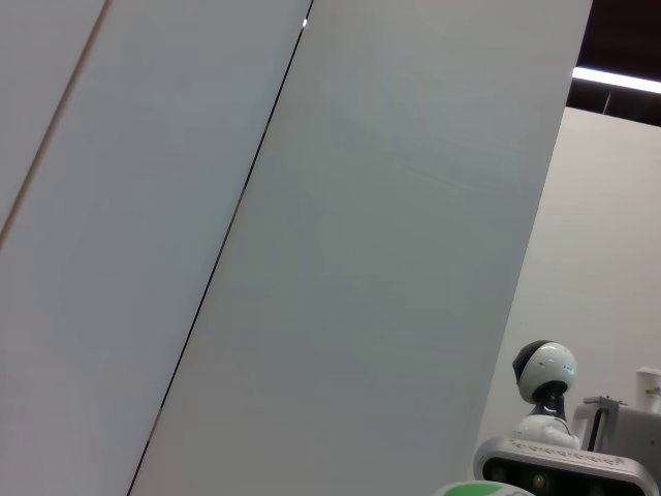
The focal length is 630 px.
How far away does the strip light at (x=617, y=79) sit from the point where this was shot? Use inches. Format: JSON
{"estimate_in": 156.0}

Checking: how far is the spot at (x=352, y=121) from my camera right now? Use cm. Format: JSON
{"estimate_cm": 86.7}

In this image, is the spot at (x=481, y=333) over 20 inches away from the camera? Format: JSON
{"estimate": true}

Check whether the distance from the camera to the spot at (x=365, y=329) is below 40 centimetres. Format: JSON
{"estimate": false}

